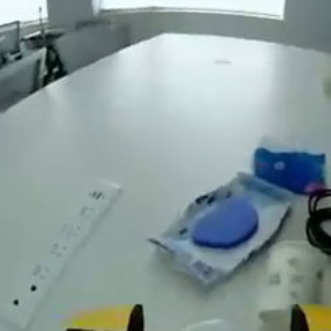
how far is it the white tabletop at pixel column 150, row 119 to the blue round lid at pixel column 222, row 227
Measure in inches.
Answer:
16.0
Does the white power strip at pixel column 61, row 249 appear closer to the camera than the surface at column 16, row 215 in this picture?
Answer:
yes
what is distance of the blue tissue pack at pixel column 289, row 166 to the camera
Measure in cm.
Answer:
46.8
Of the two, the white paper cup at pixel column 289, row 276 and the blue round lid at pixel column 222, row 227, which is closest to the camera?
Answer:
white paper cup
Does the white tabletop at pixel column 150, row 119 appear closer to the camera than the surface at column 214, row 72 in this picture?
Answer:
yes
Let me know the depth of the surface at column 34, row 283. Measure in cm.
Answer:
36.5
